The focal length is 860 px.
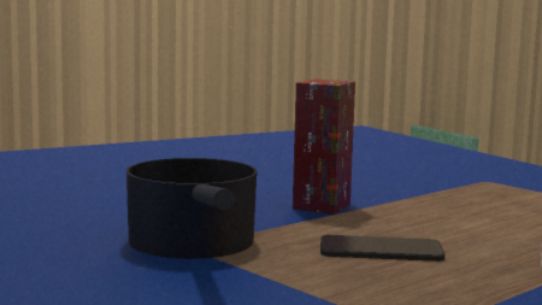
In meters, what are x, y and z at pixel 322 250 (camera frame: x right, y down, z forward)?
(0.065, 0.123, 1.084)

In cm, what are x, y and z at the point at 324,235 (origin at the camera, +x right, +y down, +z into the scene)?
(7.1, 11.1, 114.6)

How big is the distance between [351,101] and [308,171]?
0.13 metres

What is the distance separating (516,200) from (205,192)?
2.194ft

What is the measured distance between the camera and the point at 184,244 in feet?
3.46

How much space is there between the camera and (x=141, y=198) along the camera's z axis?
1.07 m

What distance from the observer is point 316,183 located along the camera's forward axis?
1296 mm

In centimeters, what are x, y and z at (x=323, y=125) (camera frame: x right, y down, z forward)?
(7.8, -3.9, 127.6)

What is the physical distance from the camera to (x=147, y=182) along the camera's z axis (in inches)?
41.50

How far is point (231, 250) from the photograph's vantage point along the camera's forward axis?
1079 mm

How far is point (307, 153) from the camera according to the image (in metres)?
1.29

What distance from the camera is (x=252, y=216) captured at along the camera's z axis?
3.643 ft

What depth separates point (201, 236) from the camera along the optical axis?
1.05 m

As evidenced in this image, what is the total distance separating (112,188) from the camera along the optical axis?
142.9 centimetres

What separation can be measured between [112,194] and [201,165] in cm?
24.6
